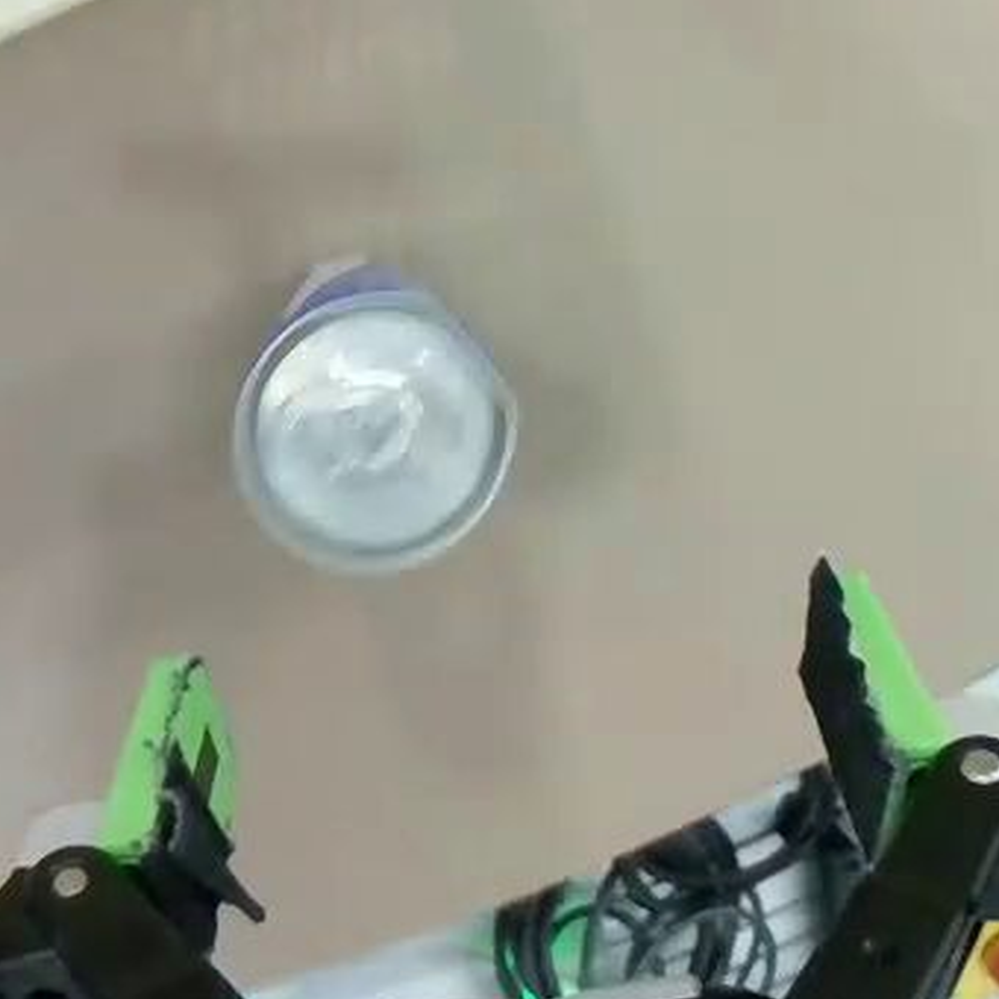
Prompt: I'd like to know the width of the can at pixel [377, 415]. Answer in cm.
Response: Approximately 5.3 cm.

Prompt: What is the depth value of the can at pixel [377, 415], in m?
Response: About 0.201 m.

